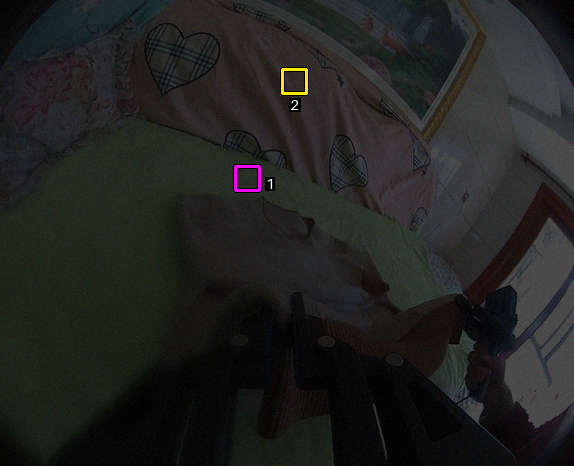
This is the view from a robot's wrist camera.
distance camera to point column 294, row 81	47.1 centimetres.
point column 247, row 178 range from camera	52.3 centimetres.
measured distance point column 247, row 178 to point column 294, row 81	29.5 centimetres.
